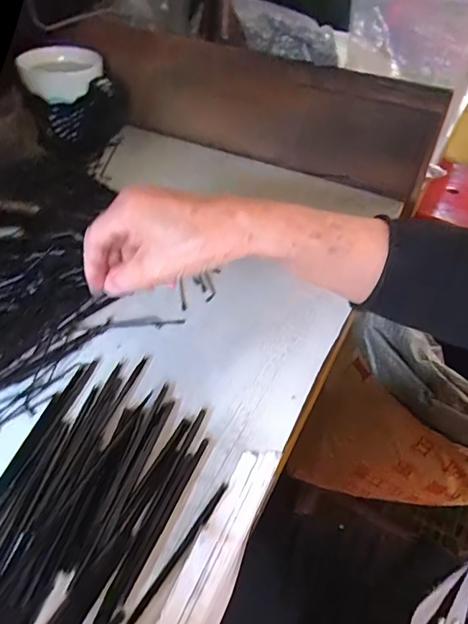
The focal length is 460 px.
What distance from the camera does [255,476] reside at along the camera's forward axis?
10.91 inches

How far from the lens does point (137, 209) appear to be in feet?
0.945

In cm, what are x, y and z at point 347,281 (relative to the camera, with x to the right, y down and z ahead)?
(7.9, -2.1, 32.0)

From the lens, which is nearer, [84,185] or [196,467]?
[196,467]

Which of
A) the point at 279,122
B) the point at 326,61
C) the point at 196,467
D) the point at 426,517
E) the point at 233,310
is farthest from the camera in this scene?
the point at 426,517

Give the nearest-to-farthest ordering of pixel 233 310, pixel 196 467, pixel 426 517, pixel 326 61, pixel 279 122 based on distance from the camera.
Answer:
pixel 196 467 < pixel 233 310 < pixel 326 61 < pixel 279 122 < pixel 426 517

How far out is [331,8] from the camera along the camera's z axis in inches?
34.20

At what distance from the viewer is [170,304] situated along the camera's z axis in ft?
1.239

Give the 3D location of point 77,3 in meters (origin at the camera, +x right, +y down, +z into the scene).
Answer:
(-0.220, -0.435, 0.646)

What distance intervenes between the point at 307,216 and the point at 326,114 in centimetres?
26.0

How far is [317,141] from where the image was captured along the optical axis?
1.711ft

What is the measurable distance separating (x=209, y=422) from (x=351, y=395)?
393 mm

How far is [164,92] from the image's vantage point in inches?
21.85

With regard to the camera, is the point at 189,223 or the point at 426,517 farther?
the point at 426,517

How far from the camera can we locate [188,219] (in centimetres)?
28.5

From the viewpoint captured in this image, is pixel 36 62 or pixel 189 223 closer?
pixel 189 223

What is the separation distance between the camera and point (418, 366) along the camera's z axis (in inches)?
20.98

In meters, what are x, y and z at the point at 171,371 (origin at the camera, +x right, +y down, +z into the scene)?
(-0.045, 0.043, 0.331)

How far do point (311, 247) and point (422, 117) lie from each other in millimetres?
273

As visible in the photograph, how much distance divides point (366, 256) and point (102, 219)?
0.586 feet

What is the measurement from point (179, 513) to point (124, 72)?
20.71 inches

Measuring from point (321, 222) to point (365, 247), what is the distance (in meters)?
0.036

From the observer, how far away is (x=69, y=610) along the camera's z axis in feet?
0.730
